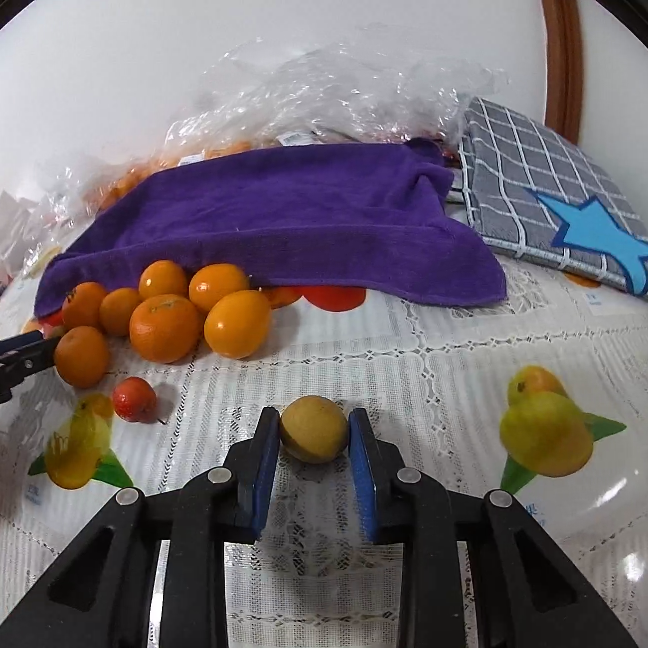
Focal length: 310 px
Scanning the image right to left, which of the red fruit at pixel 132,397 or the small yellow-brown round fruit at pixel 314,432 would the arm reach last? The red fruit.
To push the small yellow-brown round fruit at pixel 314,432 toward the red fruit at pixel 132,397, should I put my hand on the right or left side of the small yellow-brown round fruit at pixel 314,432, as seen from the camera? Right.
